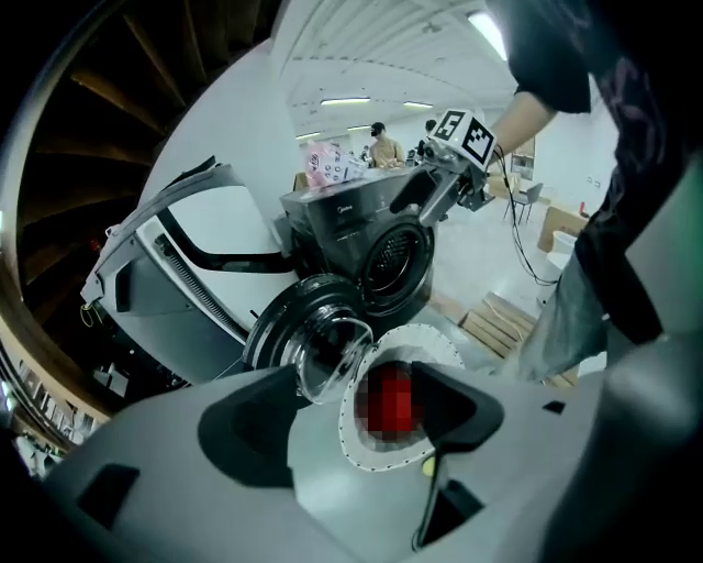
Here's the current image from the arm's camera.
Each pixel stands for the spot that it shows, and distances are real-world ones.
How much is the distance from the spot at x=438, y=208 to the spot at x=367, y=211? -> 33.5 cm
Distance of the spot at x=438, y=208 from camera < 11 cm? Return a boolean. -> false
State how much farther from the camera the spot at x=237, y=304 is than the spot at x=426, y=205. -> 29.2 cm
